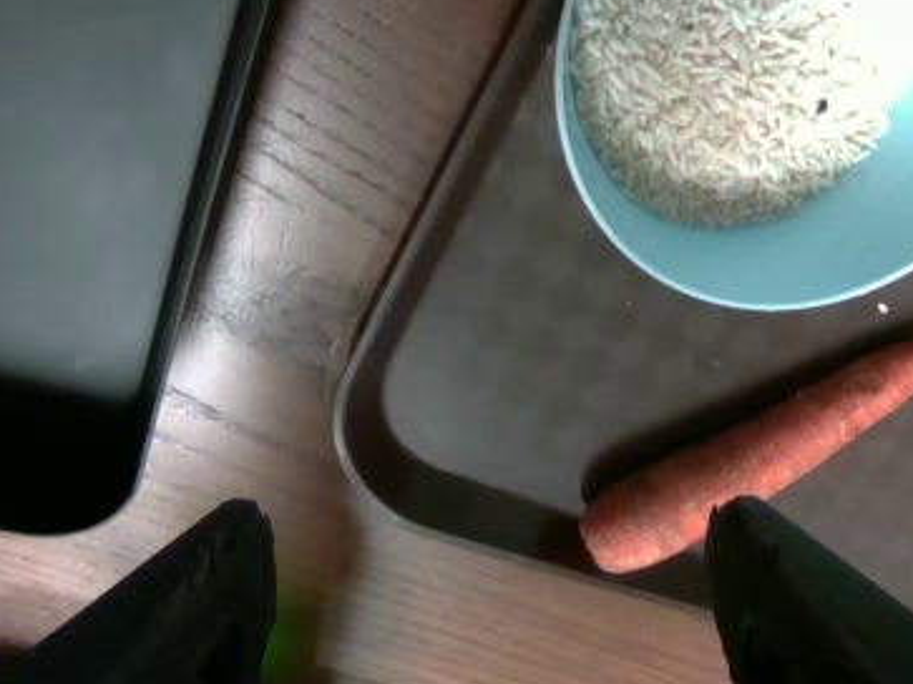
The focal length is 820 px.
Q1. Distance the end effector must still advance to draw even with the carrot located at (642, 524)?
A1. Approx. 120mm

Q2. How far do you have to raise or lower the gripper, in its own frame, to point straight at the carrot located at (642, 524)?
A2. Down by 115mm

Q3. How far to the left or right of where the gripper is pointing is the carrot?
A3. Right by 50mm

